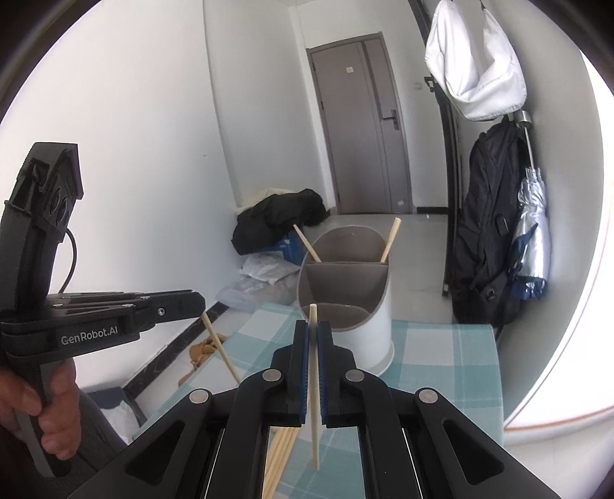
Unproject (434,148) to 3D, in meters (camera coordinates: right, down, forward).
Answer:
(1.167, -1.148, 1.878)

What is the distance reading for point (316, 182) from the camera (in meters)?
2.328

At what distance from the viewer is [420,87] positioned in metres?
1.609

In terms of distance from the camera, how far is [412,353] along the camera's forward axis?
30.7 centimetres

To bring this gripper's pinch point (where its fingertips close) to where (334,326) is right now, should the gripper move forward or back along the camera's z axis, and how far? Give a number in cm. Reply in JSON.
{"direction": "forward", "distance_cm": 12.5}

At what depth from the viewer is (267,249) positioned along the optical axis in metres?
1.405

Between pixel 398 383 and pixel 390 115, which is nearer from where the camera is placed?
pixel 398 383

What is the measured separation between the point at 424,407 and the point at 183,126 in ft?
4.374

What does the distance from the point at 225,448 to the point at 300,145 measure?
2279 millimetres

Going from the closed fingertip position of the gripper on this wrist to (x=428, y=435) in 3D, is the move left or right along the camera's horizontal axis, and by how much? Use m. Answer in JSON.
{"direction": "right", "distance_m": 0.032}

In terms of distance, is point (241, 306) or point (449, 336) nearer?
point (449, 336)

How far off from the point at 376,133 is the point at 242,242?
1.802 meters

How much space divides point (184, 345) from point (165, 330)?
4.97 inches

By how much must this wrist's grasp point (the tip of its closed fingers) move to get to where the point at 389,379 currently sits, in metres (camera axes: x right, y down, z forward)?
(0.098, 0.113, 0.147)

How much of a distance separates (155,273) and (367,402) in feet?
3.615

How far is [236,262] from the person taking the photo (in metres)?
1.347

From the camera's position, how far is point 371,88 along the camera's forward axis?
1822 mm

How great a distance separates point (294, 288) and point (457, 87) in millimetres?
1130

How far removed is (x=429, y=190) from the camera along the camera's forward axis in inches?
83.41

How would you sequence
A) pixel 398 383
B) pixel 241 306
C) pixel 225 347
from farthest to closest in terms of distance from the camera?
pixel 241 306 > pixel 225 347 > pixel 398 383

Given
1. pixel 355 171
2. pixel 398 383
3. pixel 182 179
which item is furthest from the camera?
pixel 355 171

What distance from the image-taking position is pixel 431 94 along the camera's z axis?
159.8 centimetres

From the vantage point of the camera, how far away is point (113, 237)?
2.274 feet

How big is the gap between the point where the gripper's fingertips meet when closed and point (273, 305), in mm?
368

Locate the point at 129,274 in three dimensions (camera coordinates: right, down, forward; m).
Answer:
(-0.773, 0.032, 0.774)

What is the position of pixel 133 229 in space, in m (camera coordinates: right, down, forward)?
(-0.762, -0.158, 0.779)

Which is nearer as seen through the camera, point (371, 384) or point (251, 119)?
point (371, 384)
